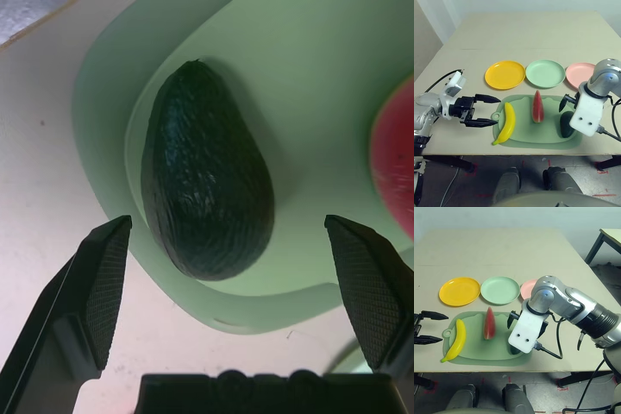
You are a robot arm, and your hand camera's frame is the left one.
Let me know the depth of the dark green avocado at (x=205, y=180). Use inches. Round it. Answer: 5 inches.
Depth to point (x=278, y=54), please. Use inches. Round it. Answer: 6 inches.
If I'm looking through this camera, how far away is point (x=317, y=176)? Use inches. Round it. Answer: 7 inches.
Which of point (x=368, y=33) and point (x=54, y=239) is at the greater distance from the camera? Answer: Point (x=54, y=239).
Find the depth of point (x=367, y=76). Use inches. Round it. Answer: 6 inches.
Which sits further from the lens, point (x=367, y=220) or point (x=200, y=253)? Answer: Point (x=367, y=220).
